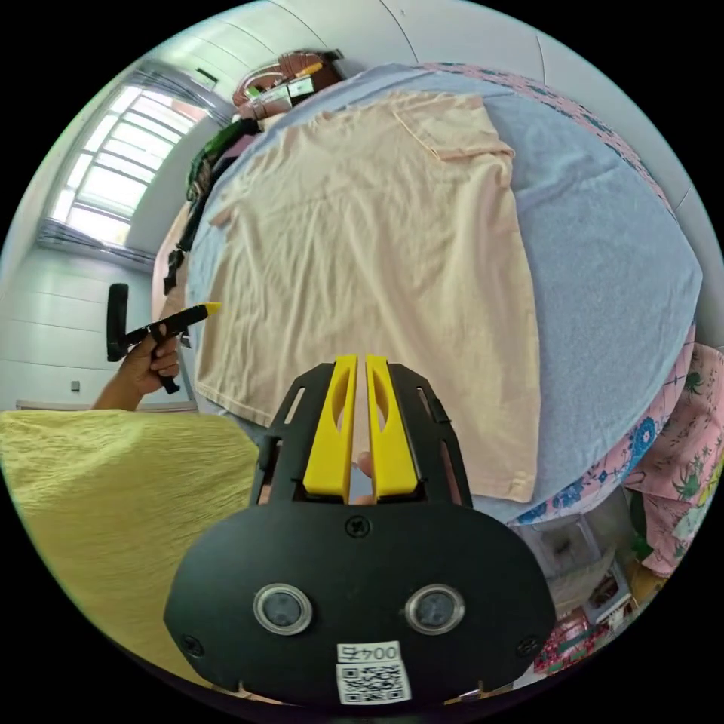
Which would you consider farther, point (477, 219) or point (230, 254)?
point (230, 254)

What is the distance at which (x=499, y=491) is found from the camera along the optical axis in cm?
17.1

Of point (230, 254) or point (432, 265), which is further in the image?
point (230, 254)

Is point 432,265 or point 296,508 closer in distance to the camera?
point 296,508

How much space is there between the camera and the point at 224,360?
35.3 centimetres

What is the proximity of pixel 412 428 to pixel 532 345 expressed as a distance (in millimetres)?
179

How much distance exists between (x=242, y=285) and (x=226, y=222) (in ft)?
0.903

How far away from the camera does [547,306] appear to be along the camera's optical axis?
0.541 feet

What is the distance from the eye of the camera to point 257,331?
0.317m

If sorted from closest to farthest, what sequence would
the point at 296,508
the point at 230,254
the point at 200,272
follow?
1. the point at 296,508
2. the point at 230,254
3. the point at 200,272

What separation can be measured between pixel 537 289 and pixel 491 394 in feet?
0.405

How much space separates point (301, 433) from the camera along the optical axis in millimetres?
74

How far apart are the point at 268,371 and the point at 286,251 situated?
0.647ft

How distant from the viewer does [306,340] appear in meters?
0.274

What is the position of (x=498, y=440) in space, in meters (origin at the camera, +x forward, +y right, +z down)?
(0.177, 0.133, 0.073)

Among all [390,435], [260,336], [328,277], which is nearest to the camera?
[390,435]

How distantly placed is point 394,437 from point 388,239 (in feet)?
0.799

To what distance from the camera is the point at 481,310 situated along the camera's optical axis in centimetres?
19.0

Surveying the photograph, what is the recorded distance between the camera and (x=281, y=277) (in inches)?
11.91

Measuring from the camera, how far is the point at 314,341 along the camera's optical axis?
0.268 m

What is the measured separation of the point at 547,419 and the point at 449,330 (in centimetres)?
14.1

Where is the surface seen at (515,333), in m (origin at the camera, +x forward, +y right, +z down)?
(0.176, 0.150, -0.032)

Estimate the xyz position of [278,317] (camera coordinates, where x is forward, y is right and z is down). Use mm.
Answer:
(298, -130, -74)
